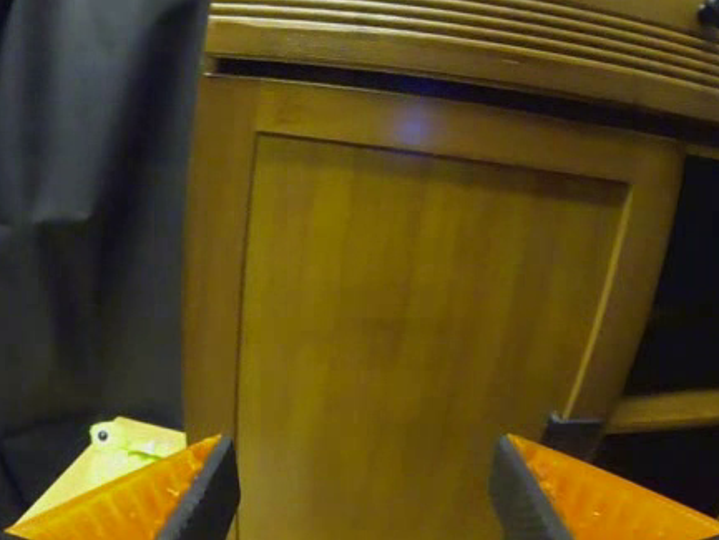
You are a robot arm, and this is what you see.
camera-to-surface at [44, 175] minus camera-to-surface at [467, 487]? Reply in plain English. Roughly 0.22 m farther from the camera.
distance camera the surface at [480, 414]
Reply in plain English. About 0.32 m from the camera.
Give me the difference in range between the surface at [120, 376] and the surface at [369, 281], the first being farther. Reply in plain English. It's 0.43 m deeper.
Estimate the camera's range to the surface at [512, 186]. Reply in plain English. I'd say 0.27 m.
